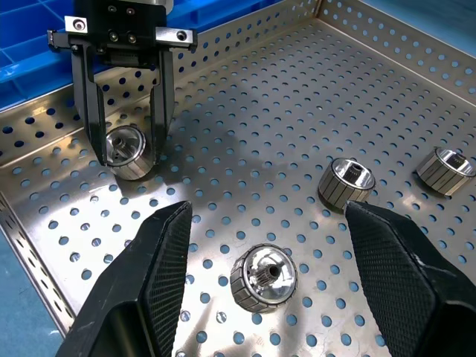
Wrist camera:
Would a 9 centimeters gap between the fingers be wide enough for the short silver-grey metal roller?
Yes.
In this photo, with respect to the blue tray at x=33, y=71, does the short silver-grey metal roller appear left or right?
Right.
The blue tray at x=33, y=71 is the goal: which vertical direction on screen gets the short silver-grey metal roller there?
Up.
